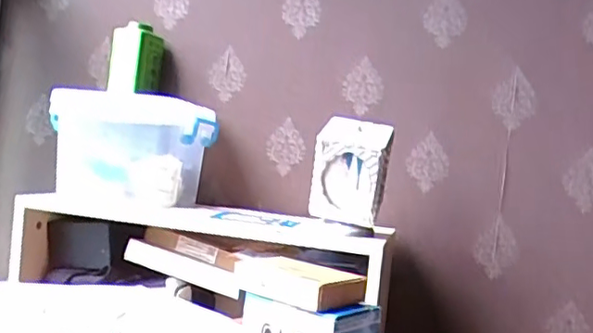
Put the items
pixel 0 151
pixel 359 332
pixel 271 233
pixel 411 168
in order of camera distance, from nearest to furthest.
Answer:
pixel 359 332
pixel 271 233
pixel 411 168
pixel 0 151

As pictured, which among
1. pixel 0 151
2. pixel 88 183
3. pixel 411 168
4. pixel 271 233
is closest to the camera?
pixel 271 233

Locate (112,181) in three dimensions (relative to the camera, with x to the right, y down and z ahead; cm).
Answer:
(-31.4, 2.5, 100.9)

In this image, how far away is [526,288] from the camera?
3.473 feet

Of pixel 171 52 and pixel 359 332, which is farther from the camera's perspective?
pixel 171 52

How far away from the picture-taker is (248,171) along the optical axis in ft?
3.92

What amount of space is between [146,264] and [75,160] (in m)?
0.22

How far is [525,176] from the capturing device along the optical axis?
1043 mm

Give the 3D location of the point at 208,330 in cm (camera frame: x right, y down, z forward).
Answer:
(-9.8, 18.1, 65.2)

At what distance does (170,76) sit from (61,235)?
1.229 ft

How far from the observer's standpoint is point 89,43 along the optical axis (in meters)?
1.20

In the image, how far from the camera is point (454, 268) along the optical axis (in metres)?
1.05

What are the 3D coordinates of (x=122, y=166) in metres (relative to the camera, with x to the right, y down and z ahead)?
(-0.298, 0.000, 1.013)

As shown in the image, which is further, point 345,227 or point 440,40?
point 440,40

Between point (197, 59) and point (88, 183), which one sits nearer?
point (88, 183)

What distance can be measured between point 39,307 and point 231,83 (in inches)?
25.49

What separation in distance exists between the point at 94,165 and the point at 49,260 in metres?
0.19

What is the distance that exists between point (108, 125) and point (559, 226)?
2.624 ft

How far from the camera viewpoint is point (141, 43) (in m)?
1.13

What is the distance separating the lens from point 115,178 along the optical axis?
101.0 cm

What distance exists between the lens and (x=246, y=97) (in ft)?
3.76

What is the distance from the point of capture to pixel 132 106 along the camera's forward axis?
3.338 feet

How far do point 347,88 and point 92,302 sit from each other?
2.191ft
